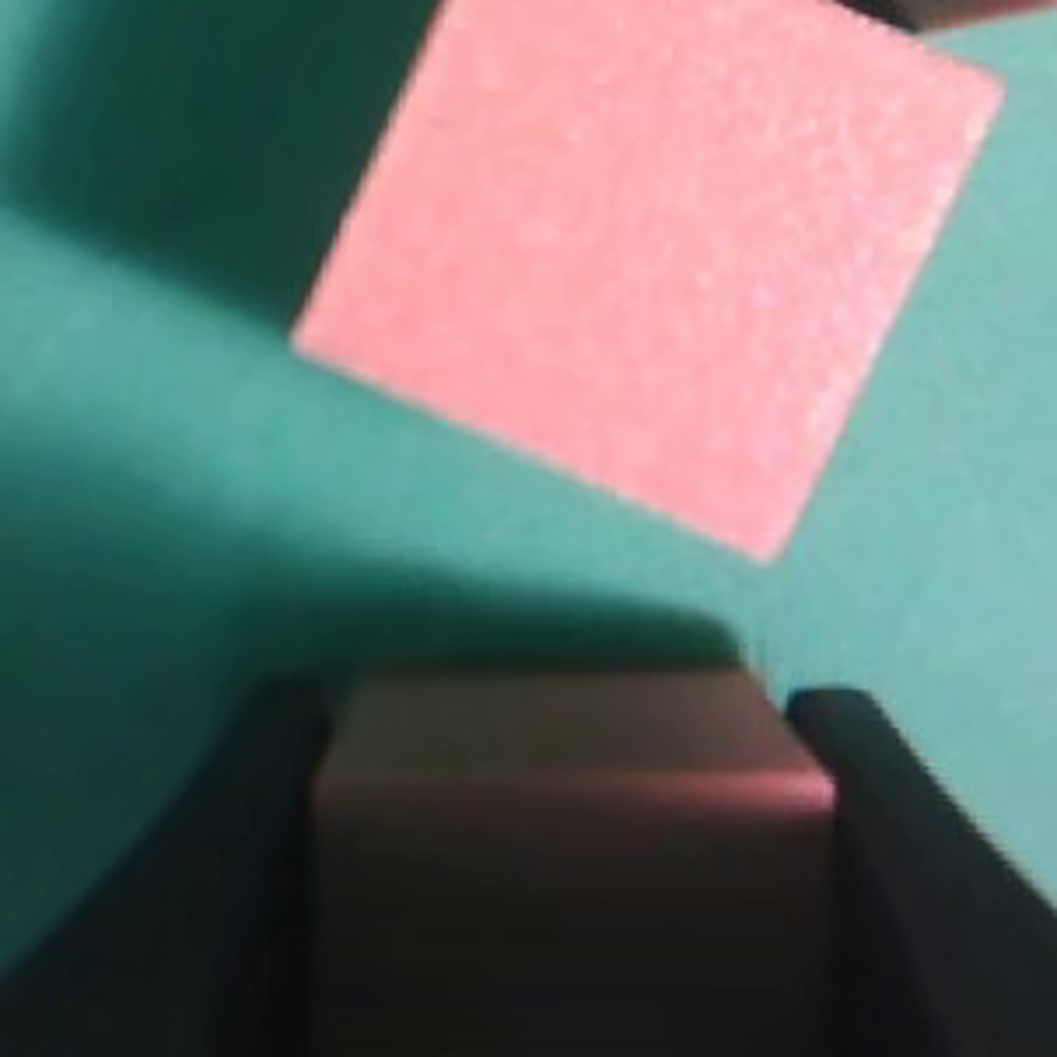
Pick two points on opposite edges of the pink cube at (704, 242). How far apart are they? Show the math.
True size ≈ 2.9 cm
Edge pixels: (403, 98), (882, 328)
Size in the image = √((882 - 403)² + (328 - 98)²) = 531 px
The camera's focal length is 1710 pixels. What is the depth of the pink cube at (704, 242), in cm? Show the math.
Depth = focal length · true size / size in the image = 1710 · 2.9 / 531 = 9.3 cm
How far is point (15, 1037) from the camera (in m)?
0.08
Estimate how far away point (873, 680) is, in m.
0.13
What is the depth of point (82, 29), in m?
0.12
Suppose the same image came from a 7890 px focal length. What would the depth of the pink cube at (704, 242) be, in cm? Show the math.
Depth = focal length · true size / size in the image = 7890 · 2.9 / 531 = 43.1 cm
